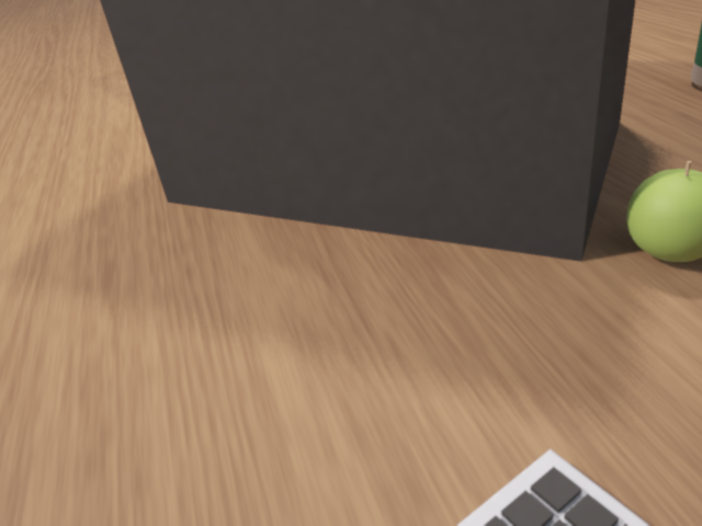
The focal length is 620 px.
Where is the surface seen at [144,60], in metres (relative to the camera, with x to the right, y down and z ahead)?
(-0.168, -0.165, 0.509)

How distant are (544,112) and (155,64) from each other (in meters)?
0.31

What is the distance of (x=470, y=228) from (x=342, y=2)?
0.18 metres

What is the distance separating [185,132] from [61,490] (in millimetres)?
308

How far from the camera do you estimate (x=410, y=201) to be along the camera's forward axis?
471 millimetres

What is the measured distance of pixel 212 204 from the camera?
57.0 cm

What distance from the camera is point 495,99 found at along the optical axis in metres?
0.40

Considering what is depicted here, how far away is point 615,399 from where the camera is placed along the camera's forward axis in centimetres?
33.0

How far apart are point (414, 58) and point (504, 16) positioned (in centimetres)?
6.5

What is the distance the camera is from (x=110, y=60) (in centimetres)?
106.9

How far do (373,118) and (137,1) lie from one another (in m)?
0.21

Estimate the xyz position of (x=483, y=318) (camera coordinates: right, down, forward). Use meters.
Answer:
(0.087, 0.036, 0.399)

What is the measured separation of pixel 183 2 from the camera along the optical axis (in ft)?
1.51

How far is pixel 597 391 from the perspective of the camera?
0.34 m

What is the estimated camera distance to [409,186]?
46.5 centimetres

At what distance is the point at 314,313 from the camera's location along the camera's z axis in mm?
426

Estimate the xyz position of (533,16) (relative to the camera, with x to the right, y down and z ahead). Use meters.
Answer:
(0.108, -0.145, 0.359)
